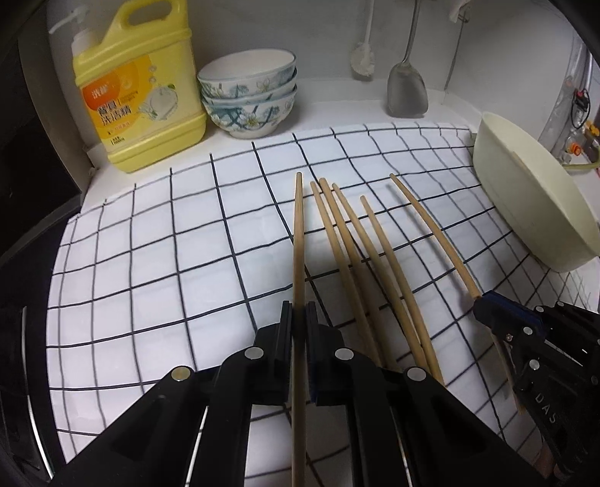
- What is the direct line distance between the metal spatula at column 407, row 89 and the yellow detergent bottle at column 142, row 89 (meters)? Just the number.
= 0.37
- Could you tell me how far apart the brush at column 363, row 59 and the checked cloth at column 165, row 261 really are (meters)? Just the number.
= 0.41
- Is the point at column 418, row 358 more in the foreground than the checked cloth at column 165, row 261?
= Yep
- What depth would a depth sensor at the camera report for the brush at column 363, row 59 (meters)? Just the number.
= 0.29
- what is distance between the point at column 321, row 135 and the point at column 375, row 224
Measure in meters. Just the number.
= 0.13
- Judging from the image, how far is the point at column 248, row 258 from the point at column 315, row 178 (meters)? Just the number.
= 0.11
